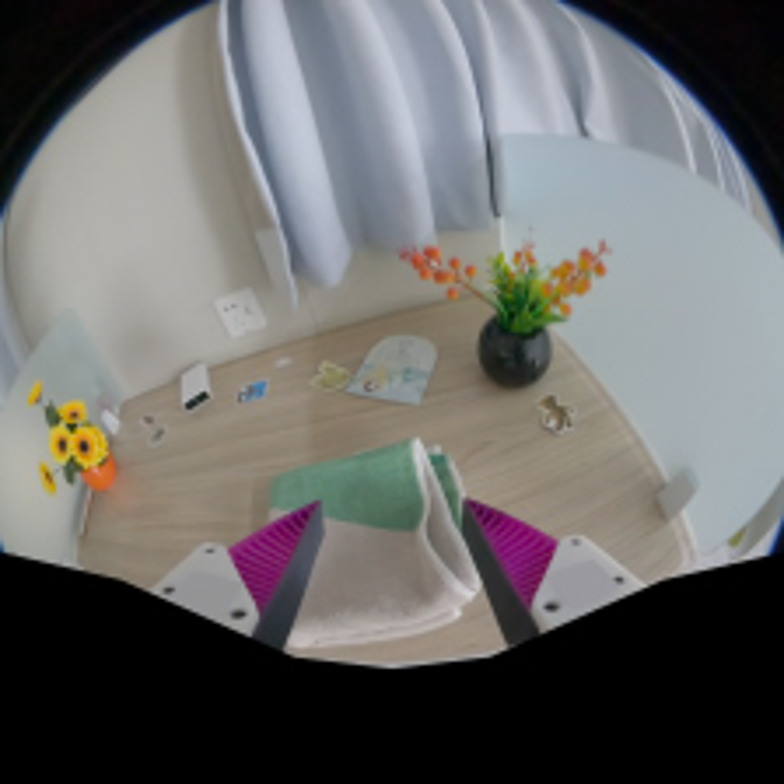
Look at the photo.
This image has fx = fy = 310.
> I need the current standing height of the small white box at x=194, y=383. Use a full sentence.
In this pose, the height of the small white box at x=194, y=383 is 2.6 cm.
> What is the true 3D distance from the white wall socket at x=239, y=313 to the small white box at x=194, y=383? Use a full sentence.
The real-world distance between the white wall socket at x=239, y=313 and the small white box at x=194, y=383 is approximately 16.8 cm.
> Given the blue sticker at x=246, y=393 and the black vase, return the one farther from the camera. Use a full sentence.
Between the blue sticker at x=246, y=393 and the black vase, the more distant from the lens is the blue sticker.
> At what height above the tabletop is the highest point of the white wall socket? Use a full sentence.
The top of the white wall socket is 12.9 cm above the tabletop.
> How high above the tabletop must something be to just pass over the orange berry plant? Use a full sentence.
The top of the orange berry plant is 20.7 cm above the tabletop.
